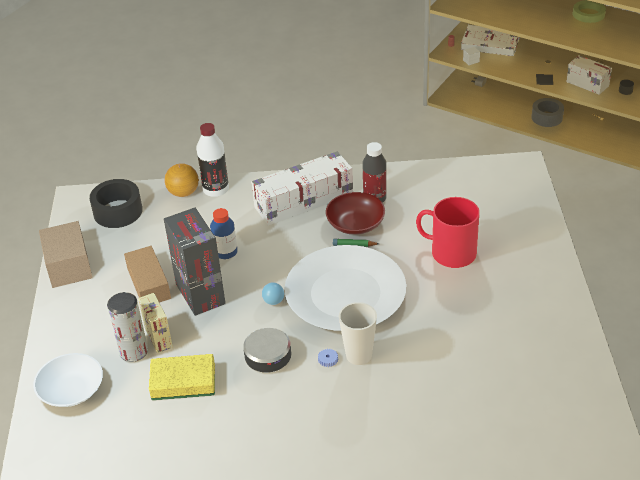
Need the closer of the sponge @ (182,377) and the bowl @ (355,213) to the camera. the sponge
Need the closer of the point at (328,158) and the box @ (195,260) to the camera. the box @ (195,260)
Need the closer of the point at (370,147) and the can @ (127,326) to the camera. the can @ (127,326)
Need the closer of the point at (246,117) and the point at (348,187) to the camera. the point at (348,187)
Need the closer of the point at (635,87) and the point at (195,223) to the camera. the point at (195,223)
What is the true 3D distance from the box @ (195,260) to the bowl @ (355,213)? 0.42 m
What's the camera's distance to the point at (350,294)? 2.07 m
